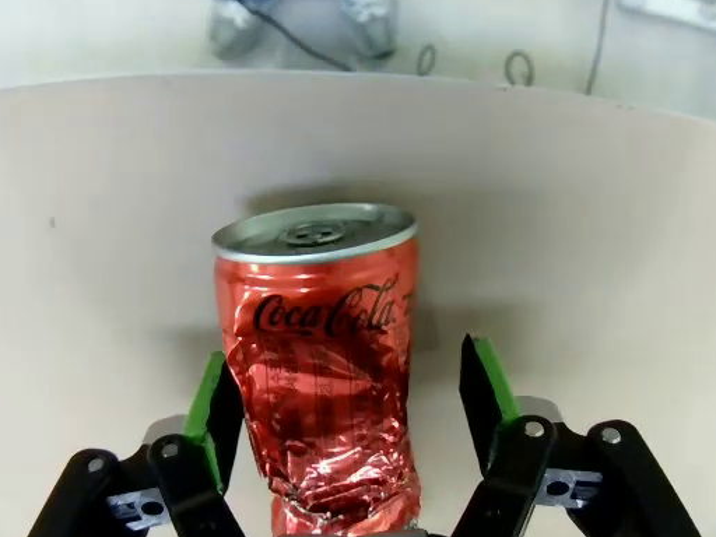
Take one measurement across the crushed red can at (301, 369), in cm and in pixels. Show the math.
Physical size ≈ 4.1 cm
Edge pixels: (232, 371), (408, 368)
Size in the image = √((408 - 232)² + (371 - 368)²) = 176 px
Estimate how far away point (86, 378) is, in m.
0.167
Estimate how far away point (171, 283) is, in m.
0.157
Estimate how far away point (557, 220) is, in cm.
14.9
